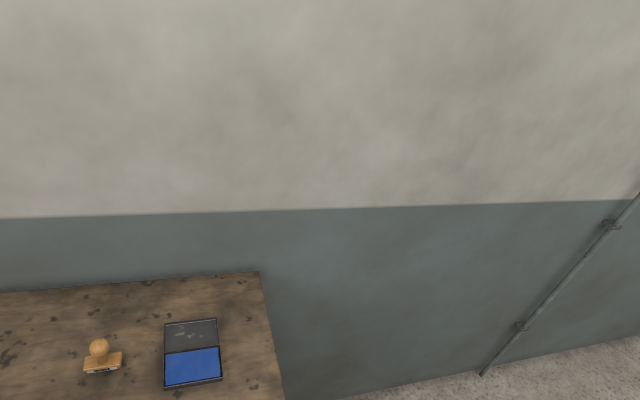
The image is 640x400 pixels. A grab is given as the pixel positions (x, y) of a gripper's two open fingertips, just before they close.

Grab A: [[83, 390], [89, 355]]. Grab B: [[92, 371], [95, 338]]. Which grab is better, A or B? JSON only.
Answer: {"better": "B", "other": "finger_hits_object"}

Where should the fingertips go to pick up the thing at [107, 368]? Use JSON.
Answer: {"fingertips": [[85, 353], [115, 347]]}

